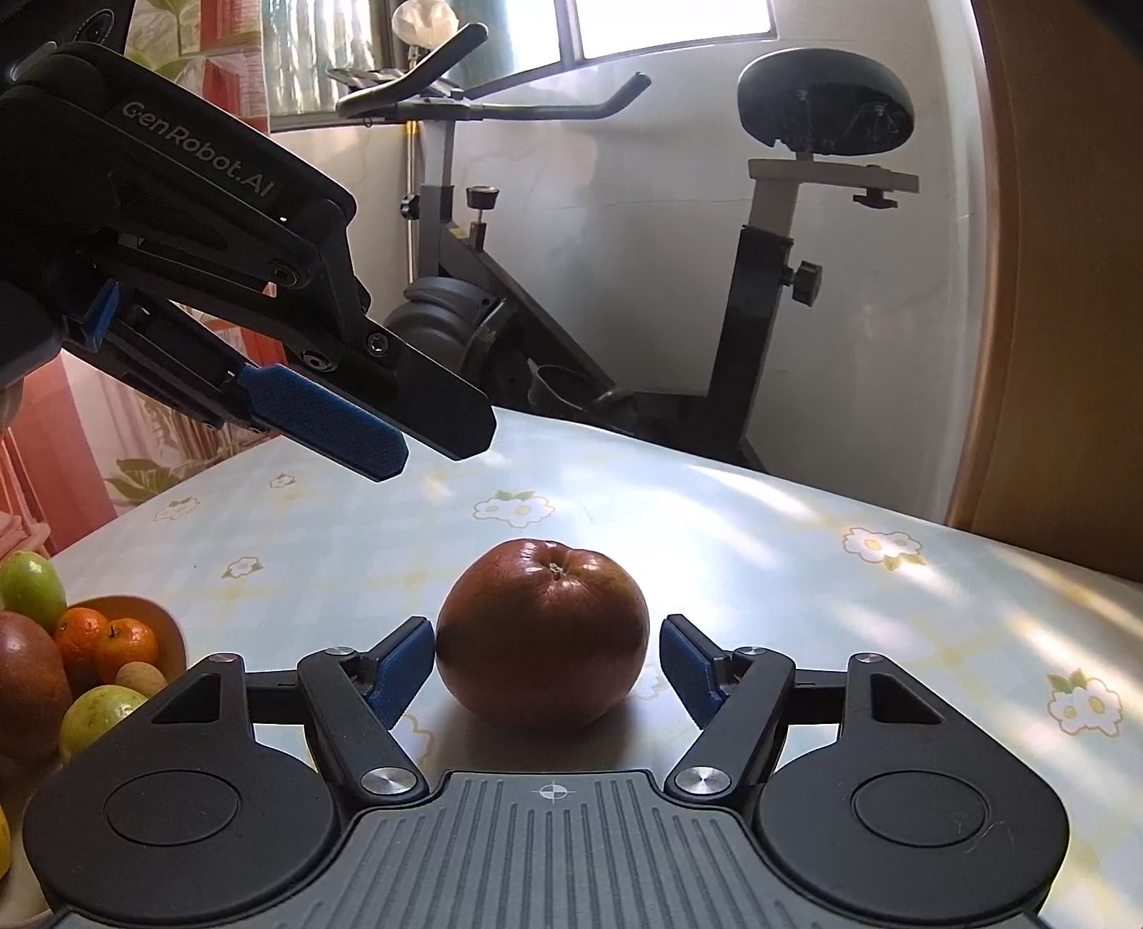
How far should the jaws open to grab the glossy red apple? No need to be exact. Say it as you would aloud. Six centimetres.
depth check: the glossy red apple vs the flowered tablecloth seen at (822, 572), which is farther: The flowered tablecloth.
